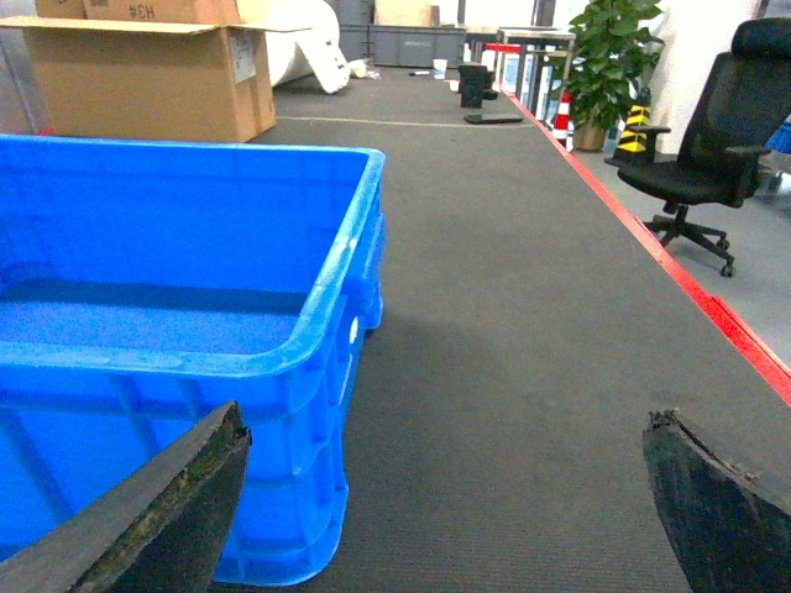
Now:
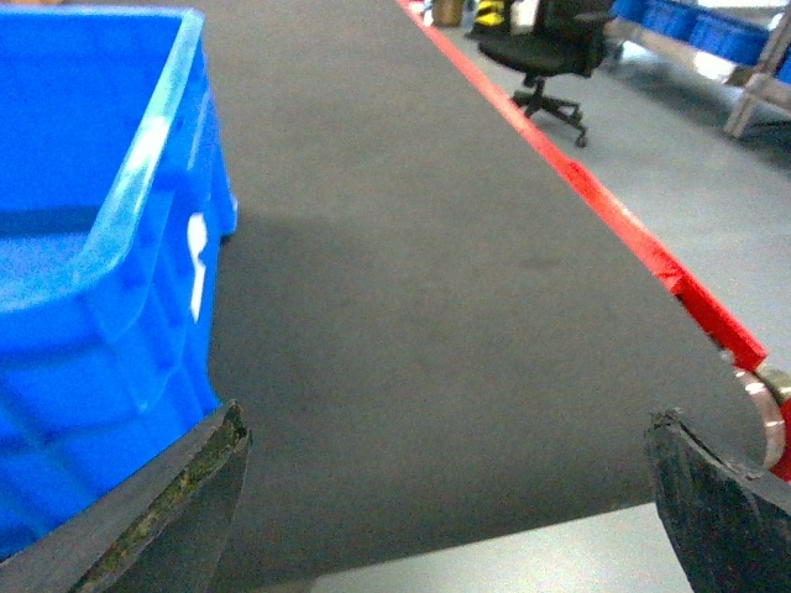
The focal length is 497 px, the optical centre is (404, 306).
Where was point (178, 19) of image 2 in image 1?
[366, 156]
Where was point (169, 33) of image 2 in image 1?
[358, 166]
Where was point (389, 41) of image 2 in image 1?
[533, 169]
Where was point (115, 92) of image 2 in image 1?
[306, 206]
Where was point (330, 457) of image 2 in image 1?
[438, 557]
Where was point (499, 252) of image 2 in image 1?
[628, 380]
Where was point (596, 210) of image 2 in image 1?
[739, 350]
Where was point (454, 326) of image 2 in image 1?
[574, 449]
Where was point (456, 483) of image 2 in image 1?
out of view
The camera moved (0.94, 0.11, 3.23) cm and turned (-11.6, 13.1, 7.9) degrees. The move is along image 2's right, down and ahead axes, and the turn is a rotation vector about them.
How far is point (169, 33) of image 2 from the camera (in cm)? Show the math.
In image 1: (358, 166)
Lens distortion: small
Without the rotation = (358, 166) rotated by (11.6, -13.1, -7.9) degrees = (200, 55)
Shift in x = 200 - 169 = 31 px
Pixels from centre = 200 - 404 = -204 px
Depth = (focal length × move right - pixels from centre × move ahead) / shift = (497 × 0.94 - (-204) × 3.23) / 31 = (467.18 - (-658.92)) / 31 = 1126.1 / 31 = 36.3 cm
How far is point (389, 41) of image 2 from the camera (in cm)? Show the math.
In image 1: (533, 169)
Lens distortion: small
Without the rotation = (533, 169) rotated by (11.6, -13.1, -7.9) degrees = (394, 49)
Shift in y = 49 - 41 = 8 px, too small to triangulate
Depth ≈ 98.4 cm
